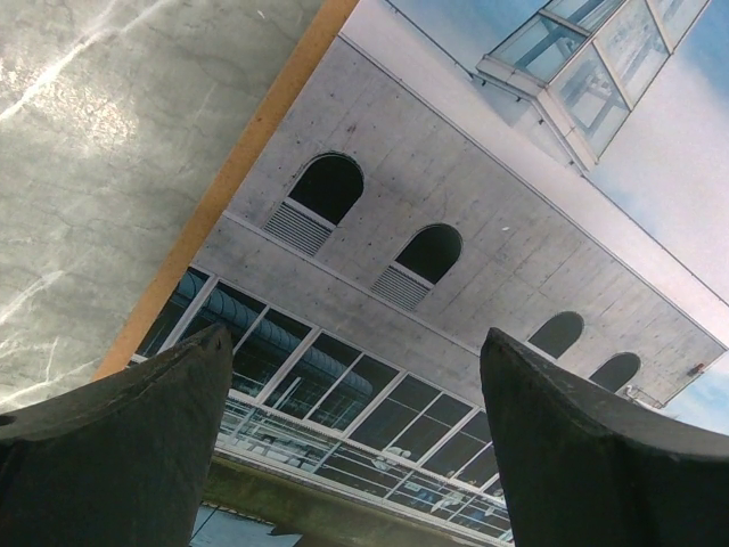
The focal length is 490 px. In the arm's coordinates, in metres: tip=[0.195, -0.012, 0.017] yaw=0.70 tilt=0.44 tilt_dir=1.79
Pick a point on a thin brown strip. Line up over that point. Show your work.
Thin brown strip: at (328, 22)
Where the gripper would land: (349, 314)
Gap right in the picture ≈ -0.004 m
Gap up in the picture ≈ 0.084 m
Picture right, in the arm's axes = (cos(yaw), sin(yaw)) = (cos(0.70), sin(0.70)) = (0.765, 0.644)
Picture up, in the arm's axes = (-sin(yaw), cos(yaw)) = (-0.644, 0.765)
Move = gap right × picture right + gap up × picture up = -0.004 × (0.765, 0.644) + 0.084 × (-0.644, 0.765) = (-0.057, 0.062) m
New position = tip + move = (0.195, -0.012) + (-0.057, 0.062) = (0.138, 0.050) m
Length of the move = √((-0.057)² + 0.062²) = 0.084 m
Lined up before moving (within 0.02 m)? 0.084 ≥ 0.02, so no
